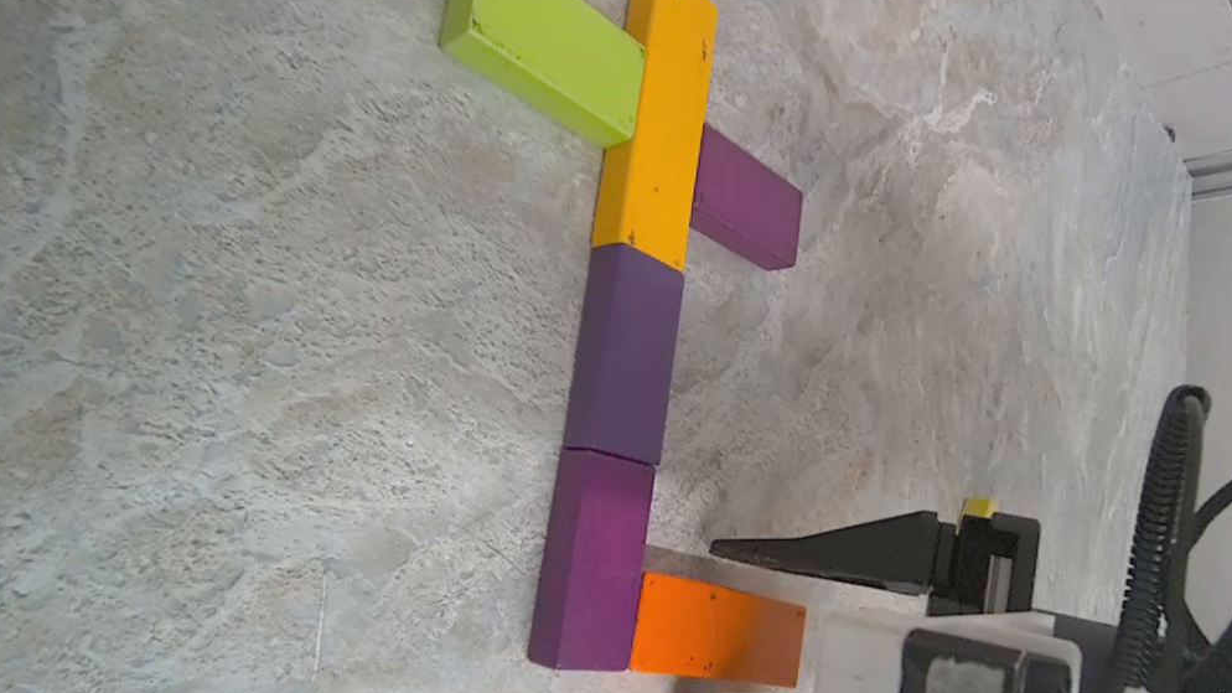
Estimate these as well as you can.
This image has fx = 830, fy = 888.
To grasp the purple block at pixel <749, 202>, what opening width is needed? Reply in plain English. Width-wise, the purple block at pixel <749, 202> comes in at 3.3 centimetres.
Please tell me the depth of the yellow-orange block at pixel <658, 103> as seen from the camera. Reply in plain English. The distance between the lens and the yellow-orange block at pixel <658, 103> is 26.4 centimetres.
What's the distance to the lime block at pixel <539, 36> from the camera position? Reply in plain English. From the lens, the lime block at pixel <539, 36> is about 23.2 centimetres away.
